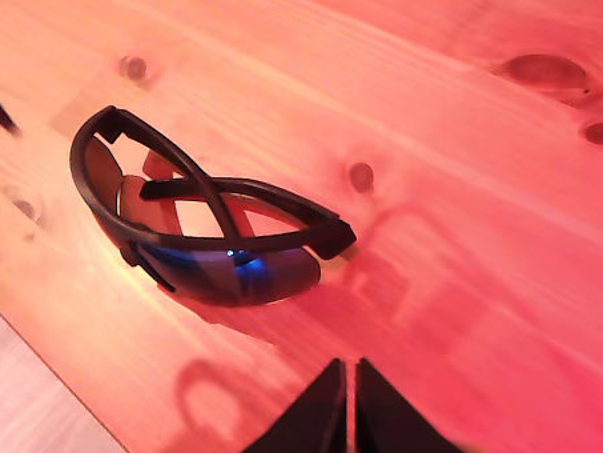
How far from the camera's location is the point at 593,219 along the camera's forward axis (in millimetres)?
229

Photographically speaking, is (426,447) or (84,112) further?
(84,112)

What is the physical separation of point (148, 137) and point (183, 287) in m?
0.084

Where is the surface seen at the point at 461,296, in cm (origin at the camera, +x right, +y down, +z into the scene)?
(6.2, 2.7, 23.1)

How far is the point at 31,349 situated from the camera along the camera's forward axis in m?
0.283

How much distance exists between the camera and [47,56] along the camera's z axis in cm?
38.4

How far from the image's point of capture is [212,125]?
1.032ft

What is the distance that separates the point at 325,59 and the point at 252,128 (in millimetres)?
53

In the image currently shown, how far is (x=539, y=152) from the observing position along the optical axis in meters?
0.250

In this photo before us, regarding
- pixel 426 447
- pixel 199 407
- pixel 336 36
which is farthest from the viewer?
pixel 336 36

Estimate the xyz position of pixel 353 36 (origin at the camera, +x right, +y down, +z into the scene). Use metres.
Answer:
(0.027, -0.098, 0.315)

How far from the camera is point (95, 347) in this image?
0.893 ft

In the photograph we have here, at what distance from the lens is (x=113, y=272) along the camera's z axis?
0.289m

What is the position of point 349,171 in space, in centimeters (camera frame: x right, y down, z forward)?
(2.2, -2.5, 27.6)

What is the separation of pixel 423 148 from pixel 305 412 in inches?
7.38

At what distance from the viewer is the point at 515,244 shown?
0.234 meters

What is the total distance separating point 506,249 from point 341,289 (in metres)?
0.068

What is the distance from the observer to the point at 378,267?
24.8cm

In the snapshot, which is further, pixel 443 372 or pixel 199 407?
pixel 199 407

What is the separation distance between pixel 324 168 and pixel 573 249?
114 millimetres

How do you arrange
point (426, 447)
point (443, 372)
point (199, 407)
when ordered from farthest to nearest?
point (199, 407) > point (443, 372) > point (426, 447)

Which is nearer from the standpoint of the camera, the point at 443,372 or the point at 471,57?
the point at 443,372

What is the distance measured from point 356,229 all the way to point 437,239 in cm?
3.6
